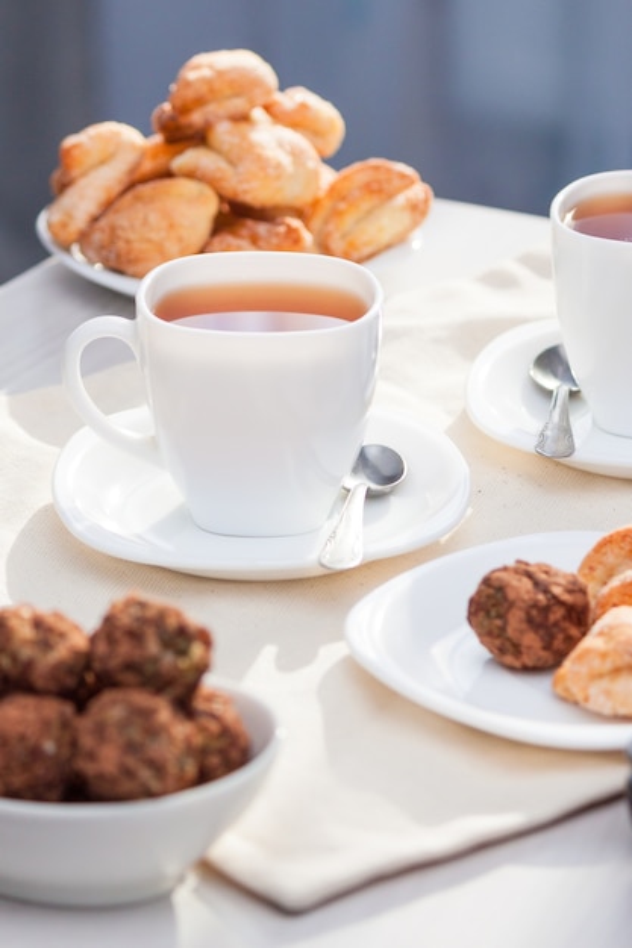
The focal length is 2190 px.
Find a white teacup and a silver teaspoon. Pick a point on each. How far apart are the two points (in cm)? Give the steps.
White teacup: pixel (249, 382), depth ~ 73.2 cm
Silver teaspoon: pixel (350, 518), depth ~ 75.4 cm
Offset across the image ~ 5.7 cm
Depth offset = 75.4 - 73.2 = 2.2 cm
Total distance = sqrt(offset across the image**2 + depth offset**2) = sqrt(5.7**2 + 2.2**2) = 6.1 cm
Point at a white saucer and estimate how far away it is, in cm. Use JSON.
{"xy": [175, 542], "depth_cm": 75.2}
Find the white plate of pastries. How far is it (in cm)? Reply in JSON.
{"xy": [222, 179], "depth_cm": 98.5}
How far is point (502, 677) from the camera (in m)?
0.672
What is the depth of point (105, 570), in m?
0.751
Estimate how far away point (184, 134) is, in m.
1.020
